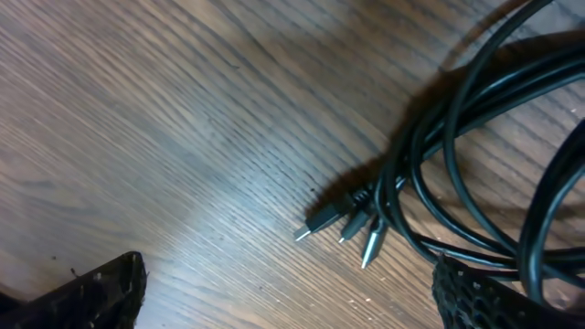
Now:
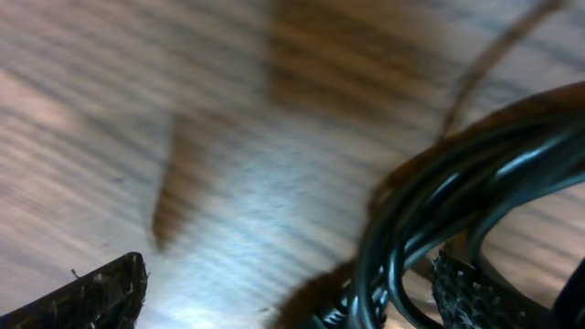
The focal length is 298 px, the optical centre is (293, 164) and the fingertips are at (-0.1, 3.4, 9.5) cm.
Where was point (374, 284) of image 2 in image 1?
[400, 168]
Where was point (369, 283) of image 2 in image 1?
[395, 168]
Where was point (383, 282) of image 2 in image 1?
[406, 169]
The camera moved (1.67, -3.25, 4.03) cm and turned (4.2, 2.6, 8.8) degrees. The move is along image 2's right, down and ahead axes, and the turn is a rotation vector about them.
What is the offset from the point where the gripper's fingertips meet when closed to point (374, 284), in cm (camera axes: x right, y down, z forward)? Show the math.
Match in image 1: (400, 168)
Lens distortion: small
With the camera's turn undone = (400, 168) rotated by (-4.2, -2.6, -8.8) degrees = (386, 174)
Disparity in y = 174 − 284 = -110 px
Pixels from centre = 174 − 164 = 10 px
Depth = (focal length × move down − pixels from centre × move ahead) ÷ disparity = (298 × (-3.25) − 10 × 4.03) ÷ (-110) = (-968.5 − 40.3) ÷ (-110) = -1008.8 ÷ (-110) = 9.2 cm
Right of the camera = (x − centre x) × depth ÷ focal length = (374 − 293) × 9.2 ÷ 298 = 2.5 cm
Down from the camera = (y − centre y) × depth ÷ focal length = (284 − 164) × 9.2 ÷ 298 = 3.7 cm
Offset = (right, down, depth) − fingertips = (2.5, 3.7, 9.2) − (-0.1, 3.4, 9.5) = (2.6, 0.3, -0.3) cm
Would the fingertips close on that exact spot? maybe
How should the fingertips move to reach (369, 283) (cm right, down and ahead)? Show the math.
Match in image 1: (395, 168)
Lens distortion: small
With the camera's turn undone = (395, 168) rotated by (-4.2, -2.6, -8.8) degrees = (381, 175)
Disparity in y = 175 − 283 = -108 px
Pixels from centre = 175 − 164 = 11 px
Depth = (focal length × move down − pixels from centre × move ahead) ÷ disparity = (298 × (-3.25) − 11 × 4.03) ÷ (-108) = (-968.5 − 44.33) ÷ (-108) = -1012.83 ÷ (-108) = 9.4 cm
Right of the camera = (x − centre x) × depth ÷ focal length = (369 − 293) × 9.4 ÷ 298 = 2.4 cm
Down from the camera = (y − centre y) × depth ÷ focal length = (283 − 164) × 9.4 ÷ 298 = 3.8 cm
Offset = (right, down, depth) − fingertips = (2.4, 3.8, 9.4) − (-0.1, 3.4, 9.5) = (2.5, 0.4, -0.1) cm
Would the fingertips close on that exact spot? maybe
